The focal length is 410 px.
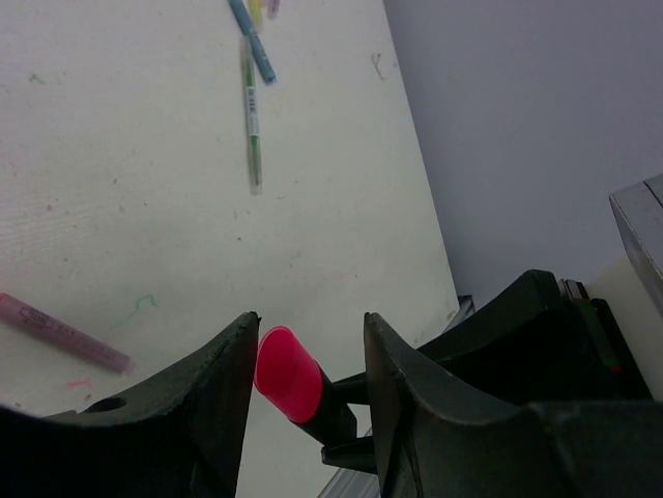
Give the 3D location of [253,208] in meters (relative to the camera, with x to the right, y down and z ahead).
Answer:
(-0.076, -0.039, 0.362)

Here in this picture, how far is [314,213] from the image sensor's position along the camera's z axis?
0.434 meters

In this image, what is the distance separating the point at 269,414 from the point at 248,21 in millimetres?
360

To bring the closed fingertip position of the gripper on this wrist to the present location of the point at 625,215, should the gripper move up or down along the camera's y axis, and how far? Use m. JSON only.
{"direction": "up", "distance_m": 0.036}

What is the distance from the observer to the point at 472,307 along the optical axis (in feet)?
2.609

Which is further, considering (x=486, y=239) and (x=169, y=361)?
(x=486, y=239)

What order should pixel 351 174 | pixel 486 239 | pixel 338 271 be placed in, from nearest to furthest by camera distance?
pixel 338 271 < pixel 351 174 < pixel 486 239

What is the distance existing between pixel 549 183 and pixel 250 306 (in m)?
0.554

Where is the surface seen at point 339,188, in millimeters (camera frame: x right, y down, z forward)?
(2, -76, 482)

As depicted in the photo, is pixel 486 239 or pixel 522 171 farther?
pixel 486 239

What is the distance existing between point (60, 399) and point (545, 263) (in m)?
0.702

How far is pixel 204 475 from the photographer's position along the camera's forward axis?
0.254 feet

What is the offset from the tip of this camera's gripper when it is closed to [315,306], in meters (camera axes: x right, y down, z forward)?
(-0.015, 0.031, 0.264)

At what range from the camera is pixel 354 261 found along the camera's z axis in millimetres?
484

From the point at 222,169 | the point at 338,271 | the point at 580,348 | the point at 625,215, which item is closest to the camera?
the point at 625,215

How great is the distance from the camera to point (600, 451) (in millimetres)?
32

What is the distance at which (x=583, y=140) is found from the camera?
0.622 metres

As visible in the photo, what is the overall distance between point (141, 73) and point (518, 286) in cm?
28.9

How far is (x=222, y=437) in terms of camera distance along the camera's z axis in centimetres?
9.0

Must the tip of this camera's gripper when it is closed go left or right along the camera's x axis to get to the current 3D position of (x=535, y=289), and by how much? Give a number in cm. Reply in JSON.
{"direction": "right", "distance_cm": 8.5}

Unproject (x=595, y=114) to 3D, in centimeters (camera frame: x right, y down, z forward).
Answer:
(39.0, -20.8, 60.6)

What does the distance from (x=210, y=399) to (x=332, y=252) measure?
37.1cm

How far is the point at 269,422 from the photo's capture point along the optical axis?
0.339m

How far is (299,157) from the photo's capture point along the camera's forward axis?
42.8 cm

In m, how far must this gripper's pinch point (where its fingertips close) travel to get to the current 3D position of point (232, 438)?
0.056

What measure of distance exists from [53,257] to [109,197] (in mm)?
51

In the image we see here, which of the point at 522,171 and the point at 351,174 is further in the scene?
the point at 522,171
